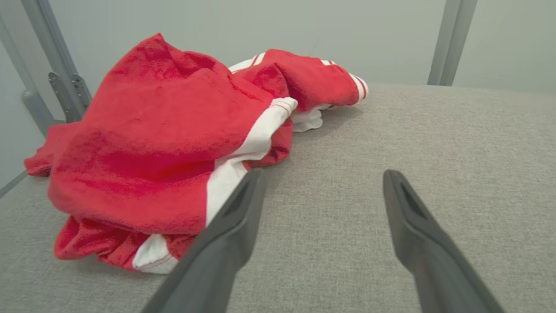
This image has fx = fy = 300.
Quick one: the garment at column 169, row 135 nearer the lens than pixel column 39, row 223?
Yep
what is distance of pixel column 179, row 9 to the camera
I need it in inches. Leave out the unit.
26.4
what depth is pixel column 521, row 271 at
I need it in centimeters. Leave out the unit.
16.5
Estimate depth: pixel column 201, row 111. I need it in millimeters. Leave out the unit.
212
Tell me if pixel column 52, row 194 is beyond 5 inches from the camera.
Yep
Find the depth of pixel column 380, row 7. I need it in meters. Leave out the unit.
0.616
